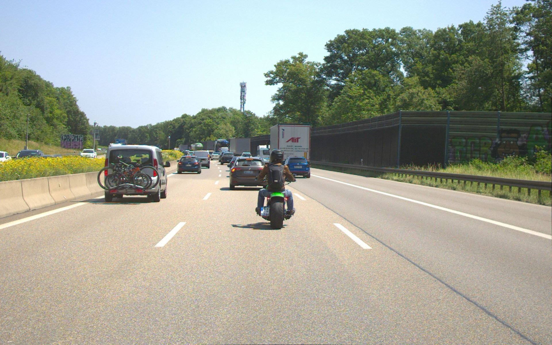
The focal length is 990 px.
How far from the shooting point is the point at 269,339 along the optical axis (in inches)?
326

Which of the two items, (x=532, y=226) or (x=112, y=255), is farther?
(x=532, y=226)

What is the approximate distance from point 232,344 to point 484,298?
3915mm

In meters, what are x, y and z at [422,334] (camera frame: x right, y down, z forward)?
(1.30, 1.44, 8.61)

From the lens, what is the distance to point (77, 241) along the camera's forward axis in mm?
17498

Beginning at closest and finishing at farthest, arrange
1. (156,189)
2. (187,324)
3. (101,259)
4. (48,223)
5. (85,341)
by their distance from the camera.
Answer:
(85,341), (187,324), (101,259), (48,223), (156,189)

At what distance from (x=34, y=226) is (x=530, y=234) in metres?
10.3

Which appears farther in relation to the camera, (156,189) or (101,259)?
(156,189)

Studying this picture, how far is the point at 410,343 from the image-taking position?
323 inches

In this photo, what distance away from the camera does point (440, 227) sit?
21.7 metres

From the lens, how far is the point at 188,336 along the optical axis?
8432mm

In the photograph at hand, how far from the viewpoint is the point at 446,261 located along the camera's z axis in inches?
580

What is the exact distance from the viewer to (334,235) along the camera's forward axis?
19.3 metres

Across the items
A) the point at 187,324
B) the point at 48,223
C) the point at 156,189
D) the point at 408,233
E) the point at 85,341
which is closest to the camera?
the point at 85,341

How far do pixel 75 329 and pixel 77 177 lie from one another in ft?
81.1

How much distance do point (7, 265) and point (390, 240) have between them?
295 inches

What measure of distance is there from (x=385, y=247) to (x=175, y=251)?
12.1 ft

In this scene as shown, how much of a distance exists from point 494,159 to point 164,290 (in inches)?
2317

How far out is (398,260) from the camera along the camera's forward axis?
48.4ft

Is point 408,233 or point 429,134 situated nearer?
point 408,233

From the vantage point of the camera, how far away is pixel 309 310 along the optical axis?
988 cm

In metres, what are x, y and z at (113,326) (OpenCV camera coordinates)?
(-1.45, 1.41, 8.89)

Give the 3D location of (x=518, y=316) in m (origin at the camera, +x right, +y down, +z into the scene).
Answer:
(2.40, 1.44, 9.67)
